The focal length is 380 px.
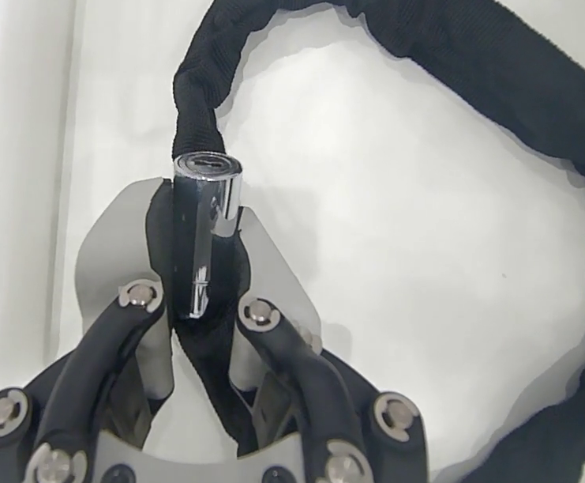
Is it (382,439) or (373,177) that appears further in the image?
(373,177)

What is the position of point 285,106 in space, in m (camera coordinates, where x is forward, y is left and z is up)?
(0.151, 0.002, 0.054)

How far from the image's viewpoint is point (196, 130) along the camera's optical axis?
12.1cm

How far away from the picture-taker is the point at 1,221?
97 mm

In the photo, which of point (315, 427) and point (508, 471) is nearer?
point (315, 427)

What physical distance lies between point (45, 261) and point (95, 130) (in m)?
0.056

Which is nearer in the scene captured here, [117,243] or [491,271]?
[117,243]

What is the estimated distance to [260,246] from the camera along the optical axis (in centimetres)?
10.3

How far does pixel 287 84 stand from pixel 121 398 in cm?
12.8

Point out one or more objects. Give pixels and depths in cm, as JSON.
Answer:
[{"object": "lock", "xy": [208, 188], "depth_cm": 9.7}]

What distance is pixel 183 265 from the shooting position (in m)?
0.099

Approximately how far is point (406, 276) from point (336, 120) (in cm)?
6.4

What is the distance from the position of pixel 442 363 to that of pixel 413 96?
0.100 m

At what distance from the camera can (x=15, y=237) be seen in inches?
4.10

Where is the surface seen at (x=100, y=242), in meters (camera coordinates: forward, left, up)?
(0.087, 0.047, -0.001)

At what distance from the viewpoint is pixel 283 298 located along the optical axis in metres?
0.092

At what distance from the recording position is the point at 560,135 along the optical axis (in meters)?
0.145

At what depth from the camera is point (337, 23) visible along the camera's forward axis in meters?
0.158
